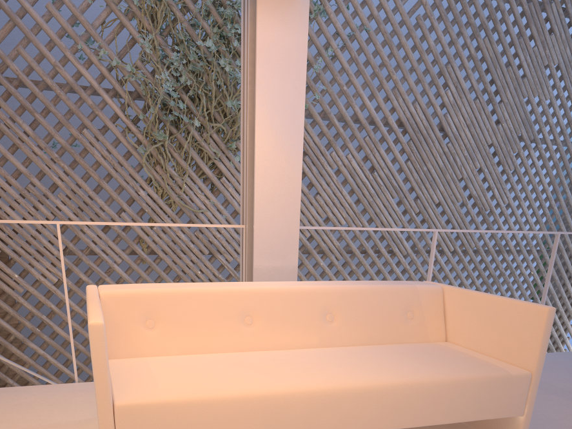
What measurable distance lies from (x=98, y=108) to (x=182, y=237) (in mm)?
730

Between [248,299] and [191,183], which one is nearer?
[248,299]

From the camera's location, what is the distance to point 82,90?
304 cm

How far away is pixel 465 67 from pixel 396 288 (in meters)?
2.92

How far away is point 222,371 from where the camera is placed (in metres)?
1.08

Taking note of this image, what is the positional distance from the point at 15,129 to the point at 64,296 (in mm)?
798

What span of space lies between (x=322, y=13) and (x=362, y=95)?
482 millimetres

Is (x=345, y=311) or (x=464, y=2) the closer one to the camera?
(x=345, y=311)

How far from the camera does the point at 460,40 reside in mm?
5472

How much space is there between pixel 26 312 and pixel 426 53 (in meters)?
3.37

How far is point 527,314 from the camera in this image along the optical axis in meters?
1.25

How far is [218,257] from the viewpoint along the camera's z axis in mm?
3343

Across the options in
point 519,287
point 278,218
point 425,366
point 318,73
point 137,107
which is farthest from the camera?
point 519,287

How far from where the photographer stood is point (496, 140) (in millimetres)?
4251

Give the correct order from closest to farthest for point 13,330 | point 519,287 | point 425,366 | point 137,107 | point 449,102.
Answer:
1. point 425,366
2. point 13,330
3. point 137,107
4. point 449,102
5. point 519,287

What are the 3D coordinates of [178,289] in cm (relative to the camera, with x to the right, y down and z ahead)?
(-26, 17, 130)

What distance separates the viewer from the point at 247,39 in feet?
6.02

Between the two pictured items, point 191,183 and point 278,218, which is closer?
point 278,218

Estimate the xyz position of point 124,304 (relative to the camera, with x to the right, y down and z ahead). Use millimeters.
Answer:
(-373, 192, 1246)

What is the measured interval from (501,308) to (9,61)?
2.55m

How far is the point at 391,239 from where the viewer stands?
12.8 feet

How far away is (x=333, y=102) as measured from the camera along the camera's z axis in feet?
12.2

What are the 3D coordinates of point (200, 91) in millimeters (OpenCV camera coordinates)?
(-454, -594, 3255)
